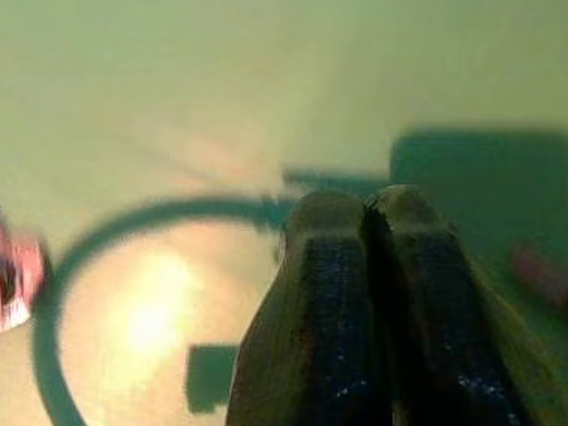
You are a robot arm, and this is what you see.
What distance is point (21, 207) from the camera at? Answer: 13.0cm
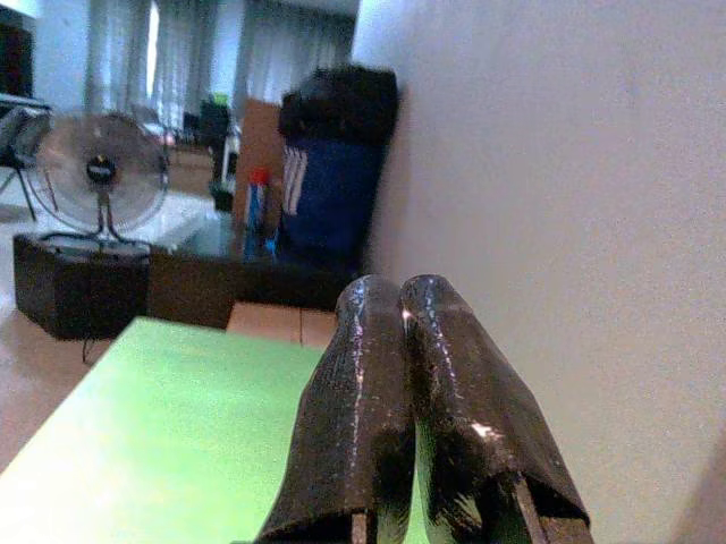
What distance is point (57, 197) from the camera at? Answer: 147.4cm
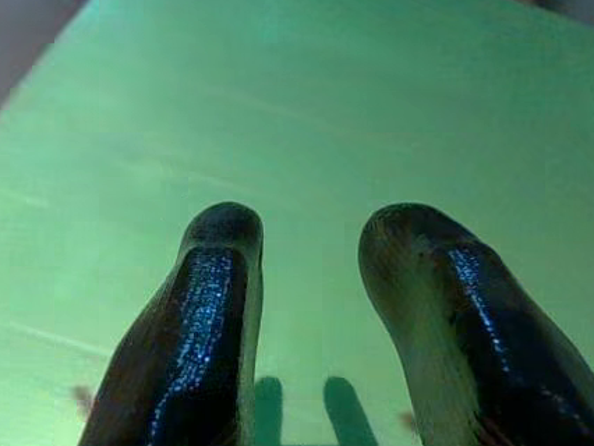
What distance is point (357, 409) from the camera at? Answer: 24.1cm
